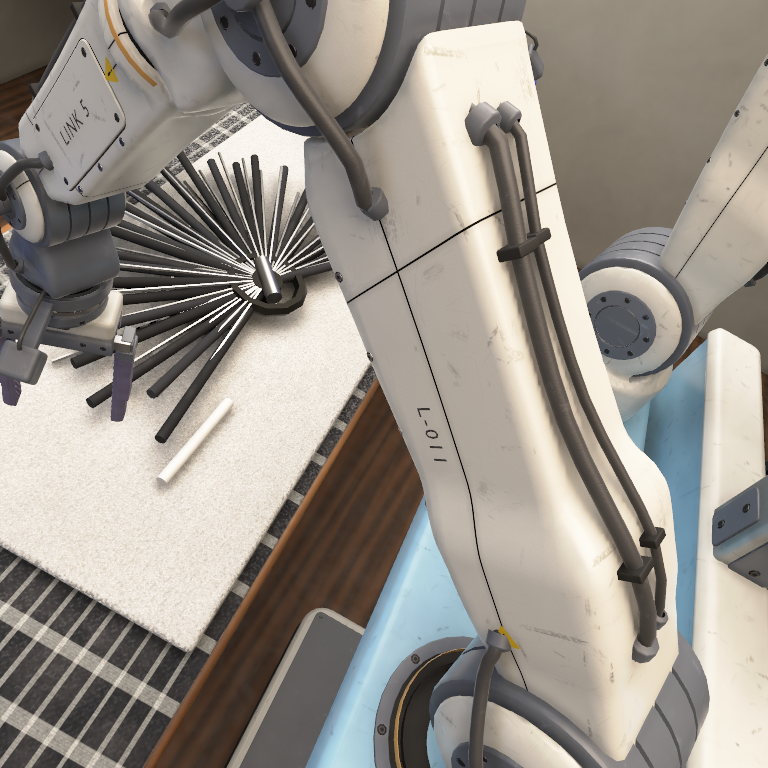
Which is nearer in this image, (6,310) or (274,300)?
(6,310)

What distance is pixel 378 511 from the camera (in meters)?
1.841

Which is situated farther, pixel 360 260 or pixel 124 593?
pixel 124 593

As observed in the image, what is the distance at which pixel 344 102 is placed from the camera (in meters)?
0.202

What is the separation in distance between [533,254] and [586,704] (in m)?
0.173

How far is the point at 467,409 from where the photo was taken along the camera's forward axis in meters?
0.237

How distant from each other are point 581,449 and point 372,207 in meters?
0.108

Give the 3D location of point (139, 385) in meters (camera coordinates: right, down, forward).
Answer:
(-0.346, 0.002, 0.934)

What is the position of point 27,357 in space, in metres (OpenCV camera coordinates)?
(-0.238, -0.018, 0.440)

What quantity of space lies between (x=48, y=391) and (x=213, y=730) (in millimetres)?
878

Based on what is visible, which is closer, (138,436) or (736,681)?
(736,681)

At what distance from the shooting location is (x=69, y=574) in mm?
752

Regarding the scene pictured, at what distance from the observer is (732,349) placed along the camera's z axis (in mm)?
620

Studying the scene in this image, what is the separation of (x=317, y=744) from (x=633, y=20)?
257.5 cm

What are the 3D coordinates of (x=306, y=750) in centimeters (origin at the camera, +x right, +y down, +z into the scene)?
(-14.3, 67.7, 121.7)

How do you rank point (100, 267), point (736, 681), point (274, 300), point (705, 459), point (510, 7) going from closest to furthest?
point (510, 7)
point (736, 681)
point (100, 267)
point (705, 459)
point (274, 300)

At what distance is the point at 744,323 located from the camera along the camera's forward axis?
2853 millimetres

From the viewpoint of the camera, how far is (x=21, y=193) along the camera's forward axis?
397 mm

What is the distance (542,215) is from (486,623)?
0.536ft

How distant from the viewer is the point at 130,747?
684mm

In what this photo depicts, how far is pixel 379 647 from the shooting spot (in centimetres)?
41.6

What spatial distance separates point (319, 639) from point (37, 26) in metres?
2.400

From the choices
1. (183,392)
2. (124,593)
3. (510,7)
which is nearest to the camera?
(510,7)
